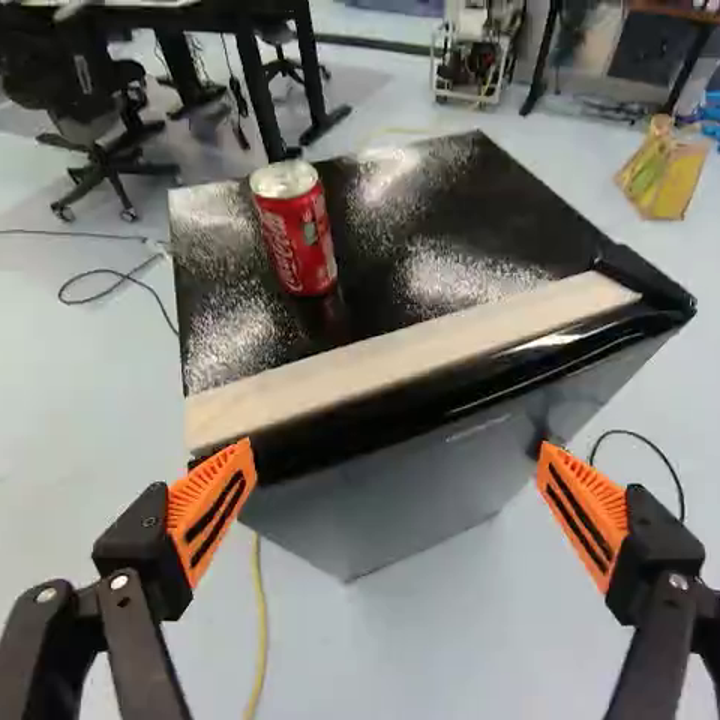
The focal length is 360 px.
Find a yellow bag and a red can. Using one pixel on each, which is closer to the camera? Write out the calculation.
Yellow bag: pixel (659, 176), depth ≈ 173.8 cm
Red can: pixel (288, 194), depth ≈ 28.0 cm
Compare the depths: 28.0 < 173.8
Closer to the camera: red can
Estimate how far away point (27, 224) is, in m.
1.785
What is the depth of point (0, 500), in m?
1.002
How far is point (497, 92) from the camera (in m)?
2.443
